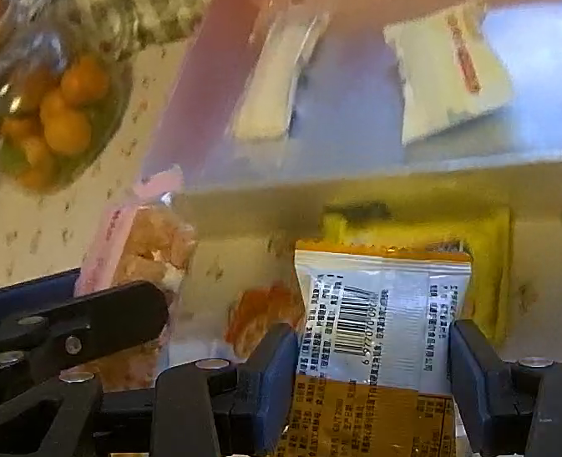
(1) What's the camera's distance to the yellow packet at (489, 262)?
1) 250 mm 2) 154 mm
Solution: 1
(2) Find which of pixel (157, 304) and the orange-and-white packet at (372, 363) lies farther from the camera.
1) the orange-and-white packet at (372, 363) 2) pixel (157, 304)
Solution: 2
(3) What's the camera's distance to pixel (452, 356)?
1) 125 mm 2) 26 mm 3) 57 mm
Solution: 1
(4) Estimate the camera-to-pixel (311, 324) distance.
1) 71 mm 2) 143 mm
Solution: 2
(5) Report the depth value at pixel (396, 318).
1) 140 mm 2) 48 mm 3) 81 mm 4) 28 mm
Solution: 1
